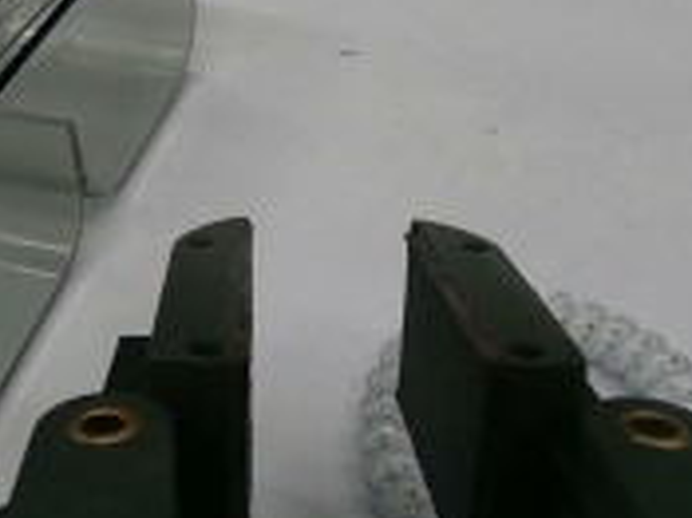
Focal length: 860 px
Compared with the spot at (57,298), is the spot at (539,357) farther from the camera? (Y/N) N.
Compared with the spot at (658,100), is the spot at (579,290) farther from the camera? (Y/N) N.
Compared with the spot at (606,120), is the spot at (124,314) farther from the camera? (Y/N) N.
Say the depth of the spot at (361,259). 6.1 inches.
